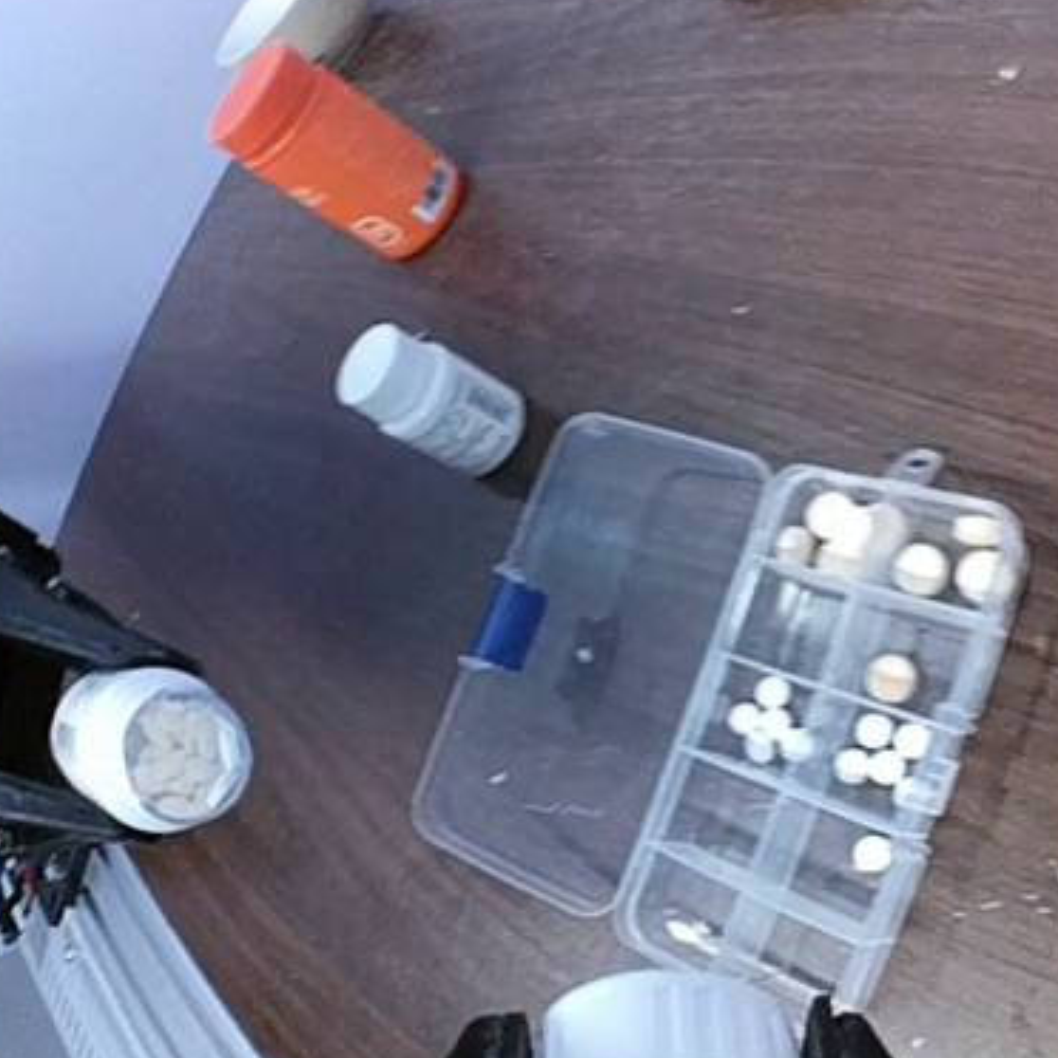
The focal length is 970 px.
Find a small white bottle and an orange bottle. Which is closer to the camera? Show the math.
Small white bottle: pixel (447, 408), depth ≈ 30.5 cm
Orange bottle: pixel (294, 123), depth ≈ 34.2 cm
Depths: 30.5 < 34.2
Closer: small white bottle
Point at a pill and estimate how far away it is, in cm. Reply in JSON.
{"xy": [888, 678], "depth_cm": 22.1}
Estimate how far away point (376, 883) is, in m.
0.306
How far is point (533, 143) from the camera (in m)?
0.390
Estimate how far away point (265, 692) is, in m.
0.378
